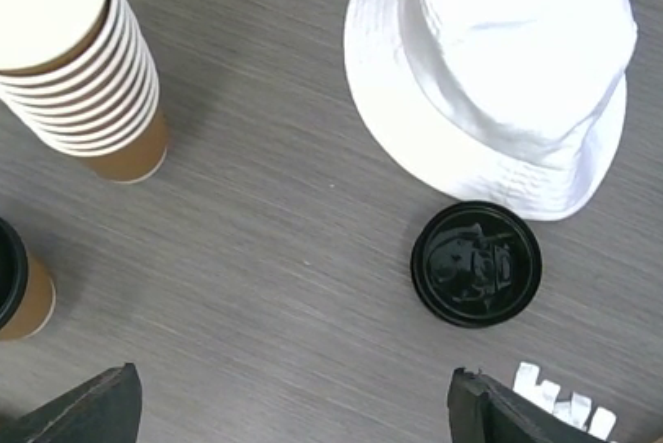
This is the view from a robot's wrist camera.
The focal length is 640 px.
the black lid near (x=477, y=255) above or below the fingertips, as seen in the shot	above
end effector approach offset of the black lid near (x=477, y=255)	25cm
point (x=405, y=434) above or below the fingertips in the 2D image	below
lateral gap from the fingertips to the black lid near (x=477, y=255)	13cm right
